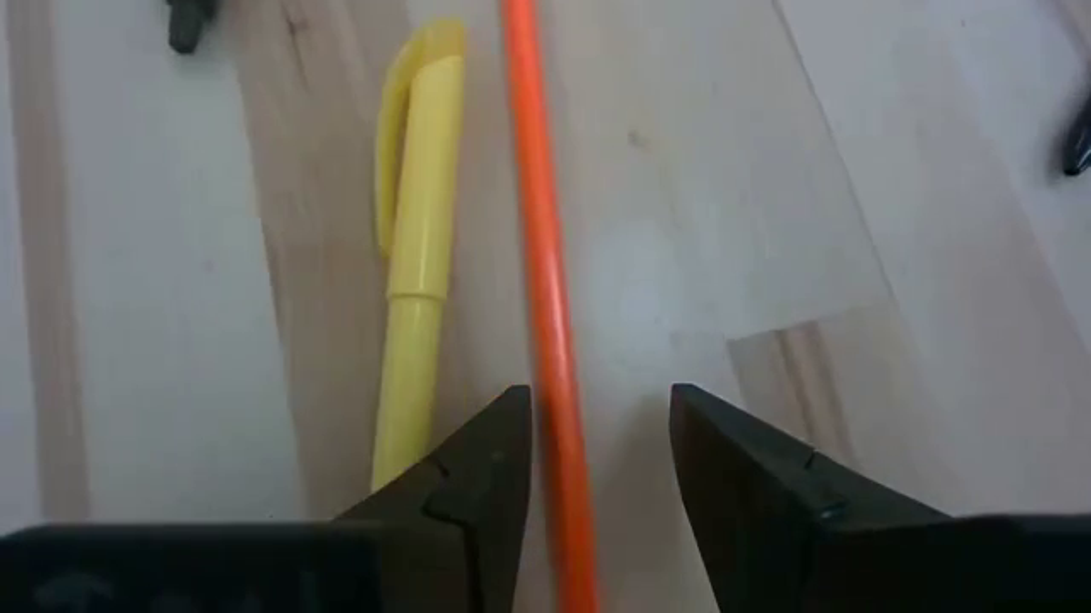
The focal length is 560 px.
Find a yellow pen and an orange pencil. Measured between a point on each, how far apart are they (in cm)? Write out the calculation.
Yellow pen: at (415, 239), depth ≈ 10.8 cm
Orange pencil: at (544, 256), depth ≈ 11.6 cm
Gap across the image ≈ 2.5 cm
Depth gap = 11.6 - 10.8 = 0.8 cm
Distance = √(gap across the image² + depth gap²) = √(2.5² + 0.8²) = 2.6 cm
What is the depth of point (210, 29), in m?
0.122
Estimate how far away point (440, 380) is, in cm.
11.0
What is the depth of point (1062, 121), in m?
0.145
